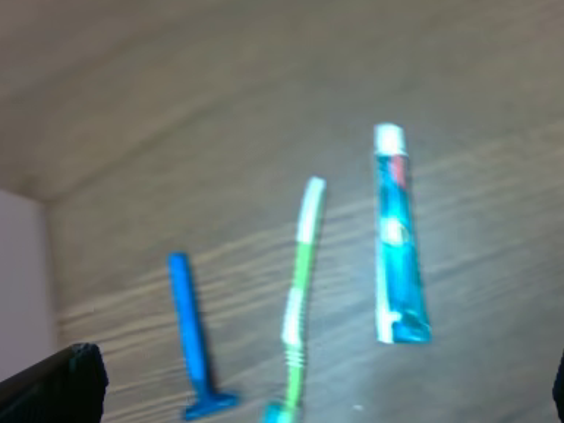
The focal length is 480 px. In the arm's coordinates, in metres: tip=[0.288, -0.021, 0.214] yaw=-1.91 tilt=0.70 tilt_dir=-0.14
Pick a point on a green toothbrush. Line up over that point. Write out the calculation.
Green toothbrush: at (283, 412)
Going straight down, the gripper lands at: (382, 337)
Error right in the image: about -0.064 m
Error up in the image: about -0.047 m
Image right, in the arm's axes = (cos(yaw), sin(yaw)) = (cos(-1.91), sin(-1.91)) = (-0.333, -0.943)
Image up, in the arm's axes = (-sin(yaw), cos(yaw)) = (0.943, -0.333)
Move = error right * image right + error up * image up = -0.064 * (-0.333, -0.943) + (-0.047) * (0.943, -0.333) = (-0.023, 0.076) m
New position = tip + move = (0.288, -0.021) + (-0.023, 0.076) = (0.265, 0.055) m
Length of the move = sqrt((-0.023)^2 + 0.076^2) = 0.079 m
Lined up already (within 0.02 m)? 0.079 >= 0.02, so no
